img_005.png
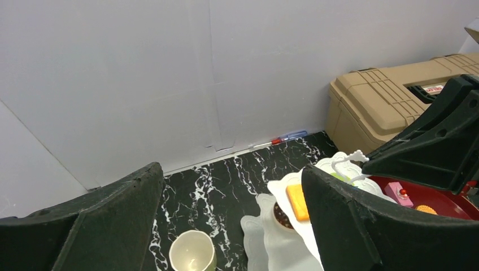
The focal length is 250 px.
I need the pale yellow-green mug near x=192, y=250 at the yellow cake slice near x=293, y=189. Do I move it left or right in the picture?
right
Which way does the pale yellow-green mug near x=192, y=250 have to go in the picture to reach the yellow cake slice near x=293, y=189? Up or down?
up
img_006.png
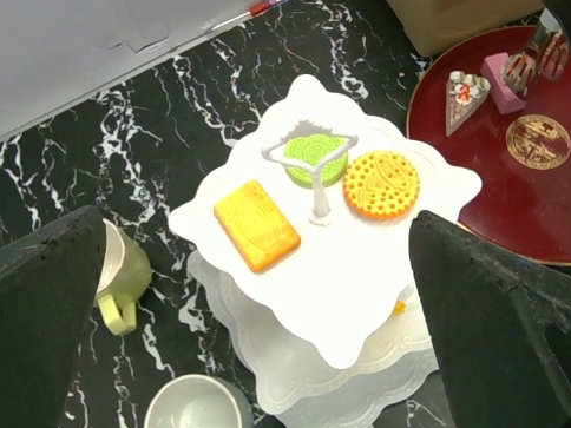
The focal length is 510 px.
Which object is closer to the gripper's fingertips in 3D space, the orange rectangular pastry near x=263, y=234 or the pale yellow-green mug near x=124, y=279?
orange rectangular pastry
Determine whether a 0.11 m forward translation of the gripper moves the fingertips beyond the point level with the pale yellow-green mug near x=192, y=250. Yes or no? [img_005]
Yes
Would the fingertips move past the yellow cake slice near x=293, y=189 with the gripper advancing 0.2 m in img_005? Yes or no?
Yes
